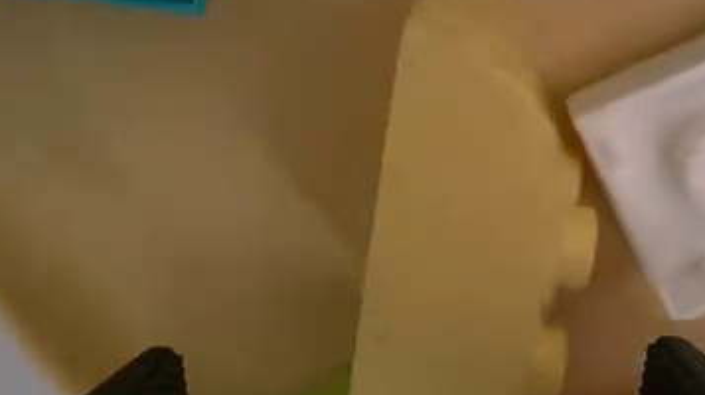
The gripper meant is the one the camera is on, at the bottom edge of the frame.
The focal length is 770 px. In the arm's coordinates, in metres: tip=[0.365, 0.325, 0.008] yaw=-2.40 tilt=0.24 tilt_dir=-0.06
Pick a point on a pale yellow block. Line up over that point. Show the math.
Pale yellow block: pixel (455, 237)
Spot straight below the gripper: (415, 385)
Offset right in the picture ≈ 0.005 m
Offset up in the picture ≈ 0.022 m
Picture right, in the arm's axes = (cos(yaw), sin(yaw)) = (cos(-2.40), sin(-2.40)) = (-0.737, -0.675)
Picture up, in the arm's axes = (-sin(yaw), cos(yaw)) = (0.675, -0.737)
Move = offset right × picture right + offset up × picture up = 0.005 × (-0.737, -0.675) + 0.022 × (0.675, -0.737) = (0.011, -0.020) m
Goal = tip + move = (0.365, 0.325) + (0.011, -0.020) = (0.376, 0.305) m
Distance to move = √(0.011² + (-0.020)²) = 0.023 m
Lined up already (within 0.02 m)? 0.023 ≥ 0.02, so no
